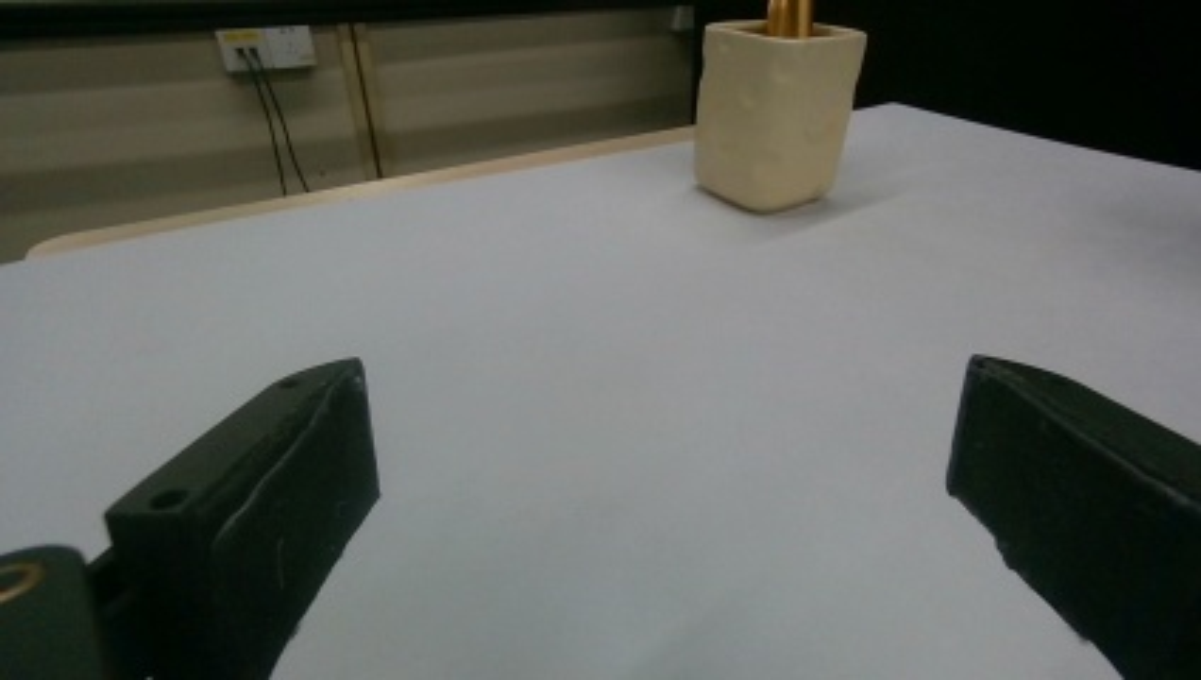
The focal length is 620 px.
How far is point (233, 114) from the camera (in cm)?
127.6
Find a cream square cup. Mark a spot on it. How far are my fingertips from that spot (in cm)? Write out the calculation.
Where the fingertips would meet: pixel (653, 381), depth ≈ 11.4 cm
Cream square cup: pixel (777, 80), depth ≈ 36.3 cm
Forward = object depth - fingertip depth = 36.3 - 11.4 = 24.9 cm
Right of the fingertips ≈ 9.5 cm
Down from the fingertips ≈ -16.2 cm
Total distance = sqrt(forward^2 + right^2 + down^2) = sqrt(24.9^2 + 9.5^2 + (-16.2)^2) = 31.2 cm
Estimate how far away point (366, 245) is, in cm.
37.1
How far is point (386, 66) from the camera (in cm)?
140.9
